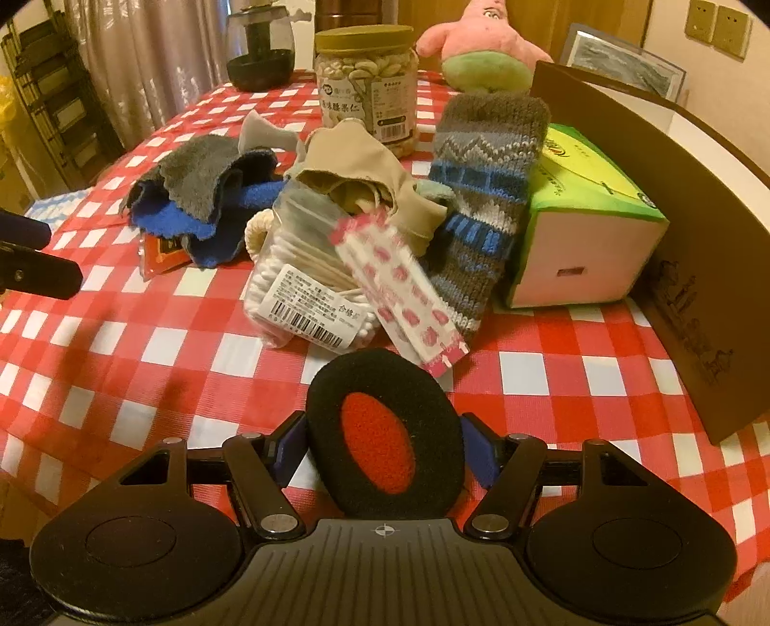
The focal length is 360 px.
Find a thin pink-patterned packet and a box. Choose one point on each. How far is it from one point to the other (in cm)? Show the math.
Thin pink-patterned packet: at (413, 314), depth ≈ 17.4 cm
Box: at (592, 233), depth ≈ 16.4 cm
Gap across the image ≈ 10.6 cm
Depth gap = 17.4 - 16.4 = 1.0 cm
Total distance = √(gap across the image² + depth gap²) = √(10.6² + 1.0²) = 10.6 cm
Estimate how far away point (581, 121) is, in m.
0.226
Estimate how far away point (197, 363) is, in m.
0.192
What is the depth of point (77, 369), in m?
0.183
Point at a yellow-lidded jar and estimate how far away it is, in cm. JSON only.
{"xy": [365, 66], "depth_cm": 24.6}
